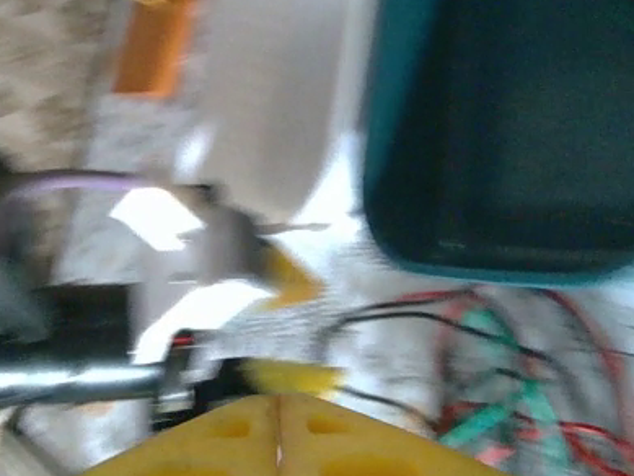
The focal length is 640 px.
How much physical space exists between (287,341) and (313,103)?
171 mm

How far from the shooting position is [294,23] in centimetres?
49.6

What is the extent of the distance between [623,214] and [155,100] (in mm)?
493

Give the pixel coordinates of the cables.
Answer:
(512, 396)

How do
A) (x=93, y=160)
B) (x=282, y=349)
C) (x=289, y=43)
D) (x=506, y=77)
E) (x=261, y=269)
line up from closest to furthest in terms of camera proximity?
1. (x=261, y=269)
2. (x=506, y=77)
3. (x=282, y=349)
4. (x=289, y=43)
5. (x=93, y=160)

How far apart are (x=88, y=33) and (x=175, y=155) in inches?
14.50

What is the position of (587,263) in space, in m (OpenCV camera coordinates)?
(0.123, 0.011, 0.301)

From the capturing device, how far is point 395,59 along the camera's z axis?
1.127ft

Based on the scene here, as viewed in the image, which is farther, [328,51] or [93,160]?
[93,160]

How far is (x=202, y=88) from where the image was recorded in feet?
1.51

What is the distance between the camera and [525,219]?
327mm

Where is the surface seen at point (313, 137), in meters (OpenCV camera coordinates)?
(-0.003, -0.072, 0.456)

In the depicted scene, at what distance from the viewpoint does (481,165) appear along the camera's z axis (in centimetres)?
35.0

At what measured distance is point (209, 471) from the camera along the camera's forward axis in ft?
0.24

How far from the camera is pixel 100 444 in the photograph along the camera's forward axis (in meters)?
0.60

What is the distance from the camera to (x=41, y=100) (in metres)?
0.81

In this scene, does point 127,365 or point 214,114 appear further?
point 214,114

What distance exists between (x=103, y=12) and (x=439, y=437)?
2.475 feet
